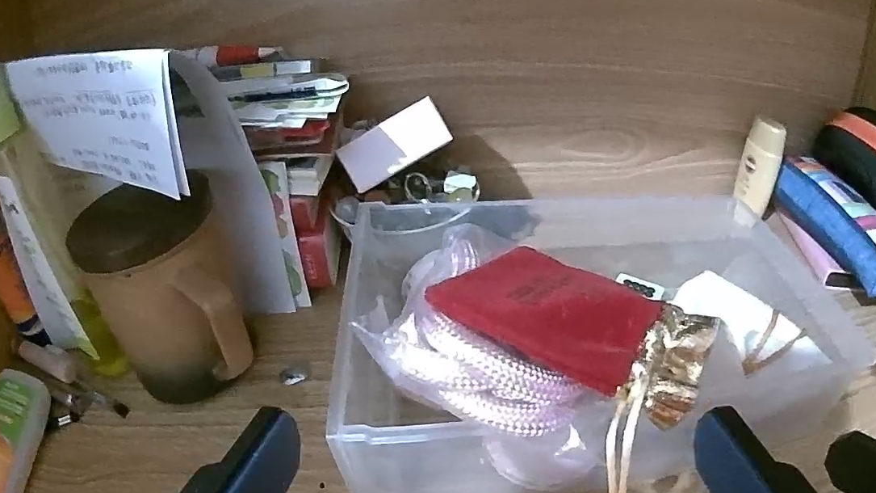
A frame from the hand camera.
**Question:** To bring the white box seen at 397,141 to the brown lidded mug, should the robot move it toward the left or the right side of the image?
**Answer:** Left

**Question:** Which way, up or down in the image, would the brown lidded mug have to slide to end up at the white box seen at 397,141?
**Answer:** Up

**Question:** does moving the brown lidded mug to the white box seen at 397,141 mean bringing it closer to the camera or farther from the camera?
**Answer:** Farther

